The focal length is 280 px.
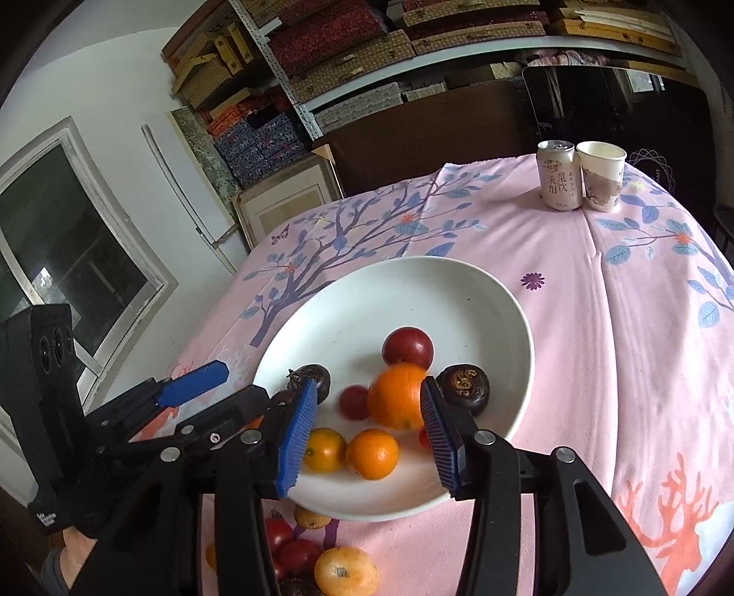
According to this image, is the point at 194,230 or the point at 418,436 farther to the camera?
the point at 194,230

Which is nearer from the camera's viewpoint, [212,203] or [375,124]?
[375,124]

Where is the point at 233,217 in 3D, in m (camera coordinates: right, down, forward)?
(-0.788, -0.552, 1.444)

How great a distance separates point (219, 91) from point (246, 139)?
36.0cm

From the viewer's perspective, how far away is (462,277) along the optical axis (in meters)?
0.260

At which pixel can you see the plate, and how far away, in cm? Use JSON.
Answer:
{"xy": [459, 298], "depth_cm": 26.2}

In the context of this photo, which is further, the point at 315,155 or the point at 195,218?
the point at 195,218

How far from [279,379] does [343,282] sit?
0.130 m

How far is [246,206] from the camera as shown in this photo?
1.355 m

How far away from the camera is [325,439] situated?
0.186m

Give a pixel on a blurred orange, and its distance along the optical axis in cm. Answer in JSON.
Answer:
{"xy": [397, 401], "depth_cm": 17.7}

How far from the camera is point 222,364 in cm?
19.1

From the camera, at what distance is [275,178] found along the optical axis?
1.227m

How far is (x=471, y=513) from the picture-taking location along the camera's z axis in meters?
0.143

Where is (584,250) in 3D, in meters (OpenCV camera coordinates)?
(0.243, -0.071, 0.246)

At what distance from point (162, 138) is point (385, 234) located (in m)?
1.436

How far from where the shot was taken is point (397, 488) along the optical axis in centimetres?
16.6

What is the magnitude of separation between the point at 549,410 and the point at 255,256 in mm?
650

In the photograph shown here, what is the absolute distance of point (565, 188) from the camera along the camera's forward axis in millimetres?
280
